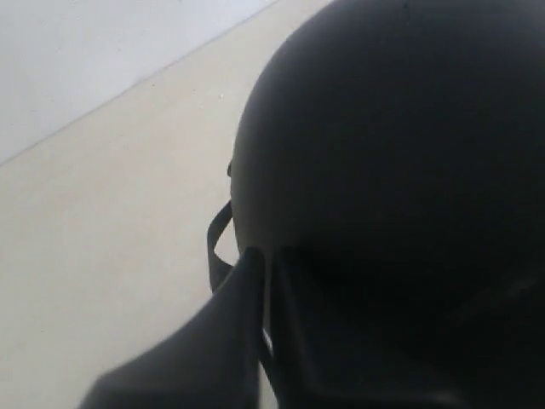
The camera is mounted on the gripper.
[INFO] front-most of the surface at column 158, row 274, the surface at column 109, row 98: The surface at column 158, row 274
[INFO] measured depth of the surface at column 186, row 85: 0.586 meters
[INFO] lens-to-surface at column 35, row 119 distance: 0.502 meters
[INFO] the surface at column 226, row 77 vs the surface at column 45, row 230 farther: The surface at column 226, row 77
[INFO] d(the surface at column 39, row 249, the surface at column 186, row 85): 0.278 meters
